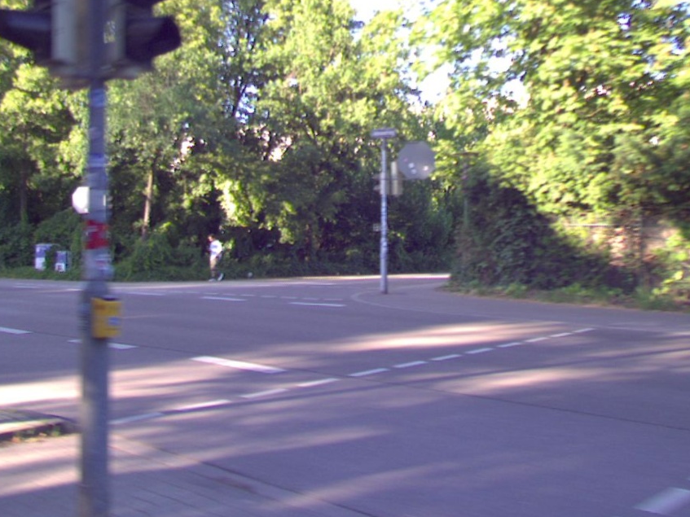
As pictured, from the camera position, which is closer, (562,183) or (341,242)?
(562,183)

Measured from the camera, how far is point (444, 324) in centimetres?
1409

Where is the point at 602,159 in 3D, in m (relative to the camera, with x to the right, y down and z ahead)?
(5.22, -1.96, 16.34)

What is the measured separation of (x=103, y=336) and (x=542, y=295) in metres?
9.87

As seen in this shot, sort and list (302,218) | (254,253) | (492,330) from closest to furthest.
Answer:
(492,330), (302,218), (254,253)

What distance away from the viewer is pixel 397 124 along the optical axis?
1399 inches

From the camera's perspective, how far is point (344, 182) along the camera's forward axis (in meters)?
40.6

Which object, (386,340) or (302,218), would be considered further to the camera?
(302,218)

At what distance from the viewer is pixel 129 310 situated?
18009 mm

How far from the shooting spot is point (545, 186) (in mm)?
17588

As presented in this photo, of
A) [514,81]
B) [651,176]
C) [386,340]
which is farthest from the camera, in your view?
[514,81]

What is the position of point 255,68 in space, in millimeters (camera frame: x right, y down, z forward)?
(-3815, -7878, 34399)

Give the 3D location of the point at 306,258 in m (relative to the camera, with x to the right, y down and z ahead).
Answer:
(-1.75, -0.01, 37.77)

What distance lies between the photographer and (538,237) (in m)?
18.4

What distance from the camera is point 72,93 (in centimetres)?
420

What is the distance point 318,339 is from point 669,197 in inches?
323

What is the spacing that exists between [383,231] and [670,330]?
27995mm

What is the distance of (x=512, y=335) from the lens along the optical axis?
12.6 metres

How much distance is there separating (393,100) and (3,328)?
2424 cm

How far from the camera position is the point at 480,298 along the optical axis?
18.4 metres

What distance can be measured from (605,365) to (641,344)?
6.92ft

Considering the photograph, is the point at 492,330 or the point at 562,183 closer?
the point at 492,330

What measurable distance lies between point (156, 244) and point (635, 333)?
21.3 metres
